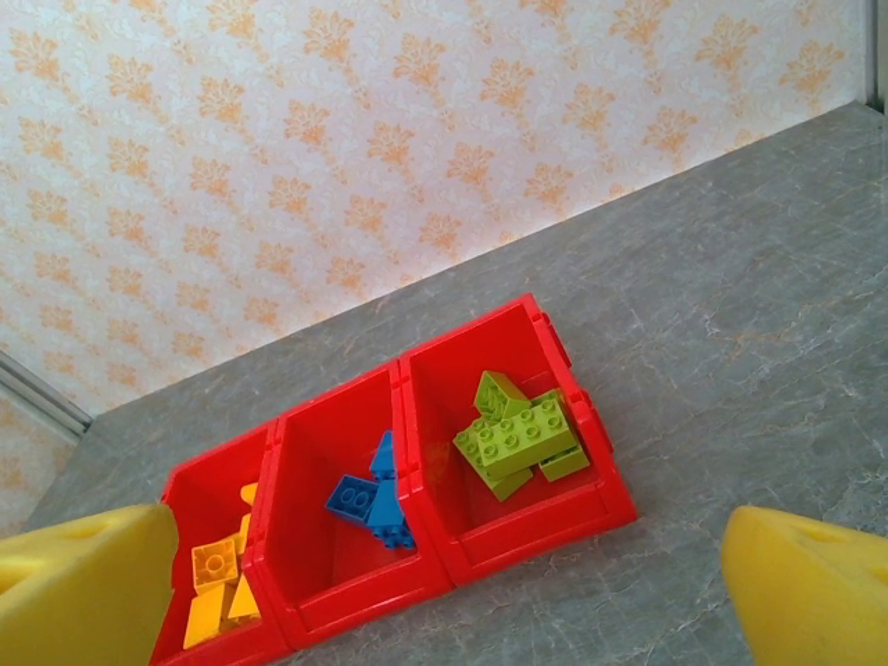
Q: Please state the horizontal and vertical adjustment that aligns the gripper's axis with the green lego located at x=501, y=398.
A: The sideways and vertical offset from the gripper's axis to the green lego located at x=501, y=398 is 4.0 cm to the right and 16.1 cm down.
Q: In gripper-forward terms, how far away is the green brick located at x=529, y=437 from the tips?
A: 22.9 cm from the fingertips.
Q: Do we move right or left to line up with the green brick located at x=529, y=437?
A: I'm going with right.
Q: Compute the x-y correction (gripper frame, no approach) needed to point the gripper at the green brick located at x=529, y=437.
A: You'd move 5.3 cm to the right and 15.4 cm down.
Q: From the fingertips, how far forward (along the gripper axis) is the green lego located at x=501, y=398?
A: Around 28.7 cm forward.
